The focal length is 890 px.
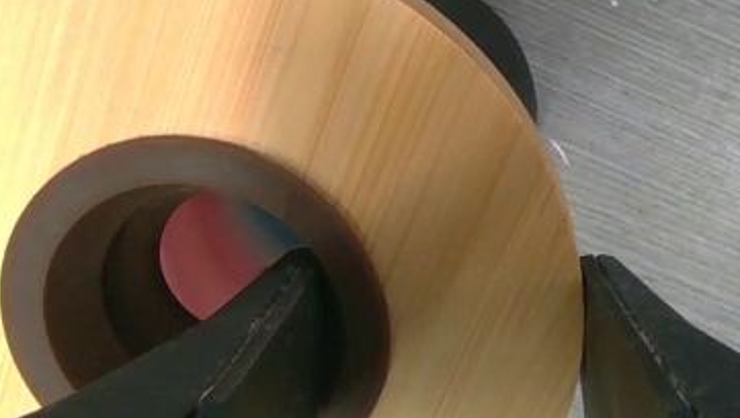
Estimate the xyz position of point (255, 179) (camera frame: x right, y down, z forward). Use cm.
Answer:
(-1.6, -0.4, 12.8)

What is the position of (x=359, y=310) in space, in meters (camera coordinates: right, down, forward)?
(-0.001, 0.015, 0.133)

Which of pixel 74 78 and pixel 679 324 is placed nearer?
pixel 679 324

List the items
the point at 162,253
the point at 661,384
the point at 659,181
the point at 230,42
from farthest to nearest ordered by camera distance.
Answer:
the point at 659,181 > the point at 162,253 > the point at 230,42 > the point at 661,384

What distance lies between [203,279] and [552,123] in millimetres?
155

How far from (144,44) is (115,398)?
54mm

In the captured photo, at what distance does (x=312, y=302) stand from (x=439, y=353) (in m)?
0.020

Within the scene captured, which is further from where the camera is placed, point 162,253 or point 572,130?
point 572,130

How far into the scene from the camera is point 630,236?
29.0 cm

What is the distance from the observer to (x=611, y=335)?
0.368 ft

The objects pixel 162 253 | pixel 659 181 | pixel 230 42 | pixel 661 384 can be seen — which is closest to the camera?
pixel 661 384

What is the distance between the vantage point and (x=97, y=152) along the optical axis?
13.0 centimetres

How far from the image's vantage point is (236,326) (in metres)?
0.110

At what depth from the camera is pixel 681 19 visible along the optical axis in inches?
10.35

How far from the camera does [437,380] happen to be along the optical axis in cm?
13.5

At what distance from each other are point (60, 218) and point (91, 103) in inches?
0.74

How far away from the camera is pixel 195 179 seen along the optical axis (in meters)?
0.130

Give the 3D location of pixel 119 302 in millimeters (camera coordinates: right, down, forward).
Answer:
(-41, 15, 155)

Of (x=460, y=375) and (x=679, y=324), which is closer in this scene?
(x=679, y=324)

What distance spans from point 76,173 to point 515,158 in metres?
0.063

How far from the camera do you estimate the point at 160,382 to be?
0.303 ft

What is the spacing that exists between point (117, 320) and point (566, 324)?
0.075m

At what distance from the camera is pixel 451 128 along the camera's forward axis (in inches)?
4.79
